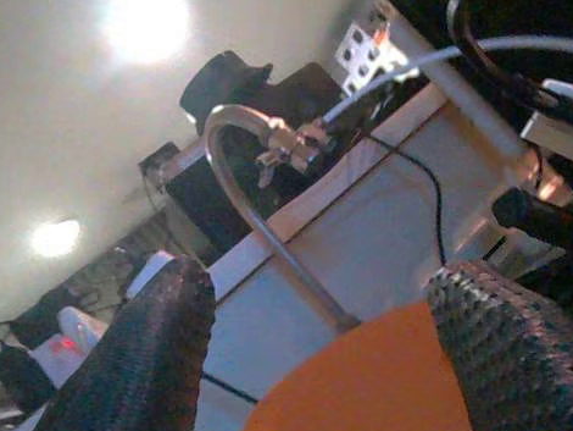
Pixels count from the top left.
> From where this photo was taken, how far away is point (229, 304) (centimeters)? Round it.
Roughly 58 cm.
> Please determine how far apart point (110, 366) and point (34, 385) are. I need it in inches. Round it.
23 in or so.
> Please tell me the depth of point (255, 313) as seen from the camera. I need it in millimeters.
About 583 mm.
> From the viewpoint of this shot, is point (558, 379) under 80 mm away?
yes
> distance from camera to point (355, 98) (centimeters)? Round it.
About 51 cm.
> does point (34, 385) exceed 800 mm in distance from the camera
no
